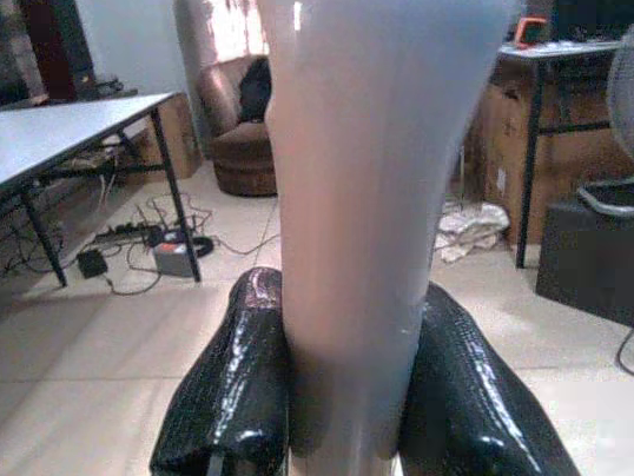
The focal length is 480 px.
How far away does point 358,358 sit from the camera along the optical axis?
0.065 m

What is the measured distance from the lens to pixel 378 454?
0.257ft

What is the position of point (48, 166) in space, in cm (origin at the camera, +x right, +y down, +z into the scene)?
(-50.9, -13.5, 88.9)

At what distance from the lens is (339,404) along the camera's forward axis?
0.070 meters

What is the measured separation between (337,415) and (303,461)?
1.3cm

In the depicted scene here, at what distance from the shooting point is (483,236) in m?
1.623

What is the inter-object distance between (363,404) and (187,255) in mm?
1603

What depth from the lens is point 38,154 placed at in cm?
91.9

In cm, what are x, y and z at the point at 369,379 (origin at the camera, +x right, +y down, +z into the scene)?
(0.7, 2.0, 6.8)

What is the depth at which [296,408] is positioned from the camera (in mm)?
73

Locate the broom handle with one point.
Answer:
[372, 203]

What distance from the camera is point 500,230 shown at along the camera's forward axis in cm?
161.9

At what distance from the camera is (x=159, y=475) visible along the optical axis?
0.061 m

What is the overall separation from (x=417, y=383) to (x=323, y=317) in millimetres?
24
